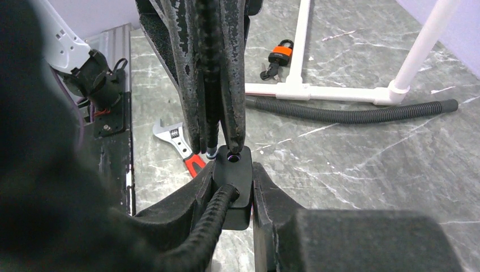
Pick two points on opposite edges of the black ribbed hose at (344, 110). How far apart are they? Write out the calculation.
Physical span ≈ 35.4 cm
Edges: (257, 109), (447, 112)
Span in pixels = √((447 - 257)² + (112 - 109)²) = 190 px
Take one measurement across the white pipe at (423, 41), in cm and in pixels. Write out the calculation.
Physical span ≈ 2.6 cm
Edges: (417, 38), (433, 46)
Span in pixels = √((433 - 417)² + (46 - 38)²) = 18 px
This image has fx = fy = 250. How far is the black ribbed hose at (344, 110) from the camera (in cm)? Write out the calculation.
Depth = focal length · physical span / span in pixels = 250 · 35.4 / 190 = 46.6 cm
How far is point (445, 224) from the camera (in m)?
0.365
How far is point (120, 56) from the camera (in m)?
0.678
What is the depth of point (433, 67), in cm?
50.3
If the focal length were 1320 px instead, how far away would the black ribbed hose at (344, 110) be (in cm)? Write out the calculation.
Depth = focal length · physical span / span in pixels = 1320 · 35.4 / 190 = 245.9 cm
